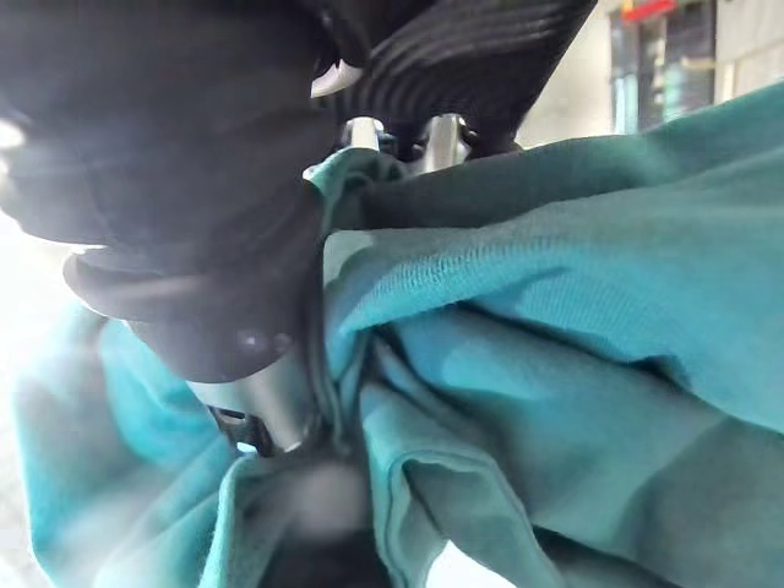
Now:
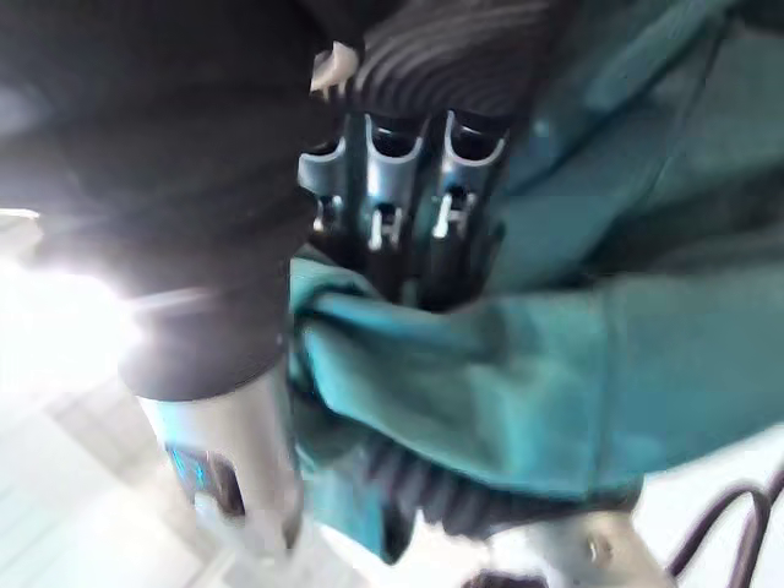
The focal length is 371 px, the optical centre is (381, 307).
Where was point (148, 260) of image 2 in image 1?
moved
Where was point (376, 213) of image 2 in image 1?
moved
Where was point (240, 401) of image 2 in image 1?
moved
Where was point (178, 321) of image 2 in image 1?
moved
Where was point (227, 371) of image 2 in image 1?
on the gripper
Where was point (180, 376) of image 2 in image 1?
moved
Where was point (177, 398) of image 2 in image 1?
moved
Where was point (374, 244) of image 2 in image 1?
moved
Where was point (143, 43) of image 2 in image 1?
on the gripper
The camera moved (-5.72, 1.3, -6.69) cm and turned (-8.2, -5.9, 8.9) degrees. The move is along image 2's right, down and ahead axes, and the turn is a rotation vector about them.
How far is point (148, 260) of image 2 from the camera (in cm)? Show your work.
In image 1: it moved, so can't triangulate
Depth by eye ≈ 5.4 cm
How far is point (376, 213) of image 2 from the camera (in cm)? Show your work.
In image 1: it moved, so can't triangulate
Depth by eye ≈ 10.3 cm
